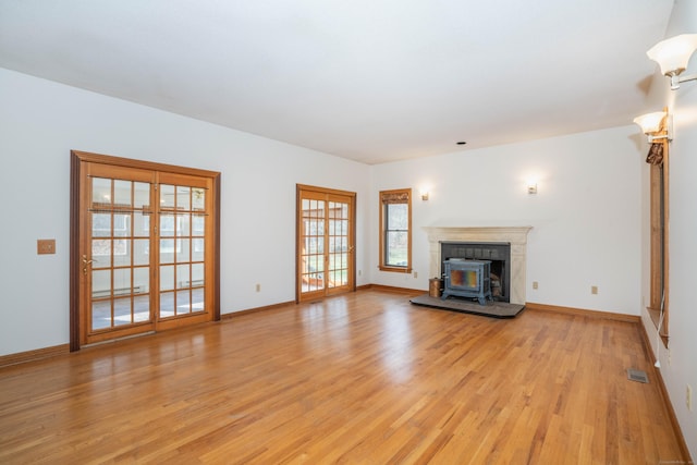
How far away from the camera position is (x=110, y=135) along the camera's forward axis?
3.92 metres

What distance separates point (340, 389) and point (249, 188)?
11.7ft

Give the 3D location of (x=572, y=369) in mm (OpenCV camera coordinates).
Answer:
(2083, 1277, 3188)

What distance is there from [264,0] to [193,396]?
2.92m

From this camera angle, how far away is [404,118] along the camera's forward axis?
4578 millimetres

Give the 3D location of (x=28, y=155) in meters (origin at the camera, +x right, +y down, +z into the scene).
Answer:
(-3.18, -0.77, 3.41)

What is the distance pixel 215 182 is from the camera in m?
4.89

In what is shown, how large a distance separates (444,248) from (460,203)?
91cm

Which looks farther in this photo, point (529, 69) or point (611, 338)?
point (611, 338)

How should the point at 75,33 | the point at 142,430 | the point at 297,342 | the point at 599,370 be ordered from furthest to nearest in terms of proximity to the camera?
the point at 297,342 → the point at 599,370 → the point at 75,33 → the point at 142,430

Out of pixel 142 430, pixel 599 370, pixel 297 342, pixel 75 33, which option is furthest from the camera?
pixel 297 342

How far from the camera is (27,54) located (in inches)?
118

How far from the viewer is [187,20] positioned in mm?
2484

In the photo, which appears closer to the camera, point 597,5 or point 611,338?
point 597,5

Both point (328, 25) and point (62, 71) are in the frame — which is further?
point (62, 71)

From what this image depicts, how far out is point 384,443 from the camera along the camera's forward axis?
6.84 feet

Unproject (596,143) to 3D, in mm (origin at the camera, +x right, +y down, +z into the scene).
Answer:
(3677, -1325, 5082)

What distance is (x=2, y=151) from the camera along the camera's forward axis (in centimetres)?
326

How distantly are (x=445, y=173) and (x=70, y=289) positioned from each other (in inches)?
235

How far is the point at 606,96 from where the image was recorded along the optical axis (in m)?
3.83

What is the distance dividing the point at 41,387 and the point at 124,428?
1238 mm

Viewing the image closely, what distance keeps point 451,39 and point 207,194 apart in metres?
3.66

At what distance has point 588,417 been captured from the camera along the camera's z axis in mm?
2375
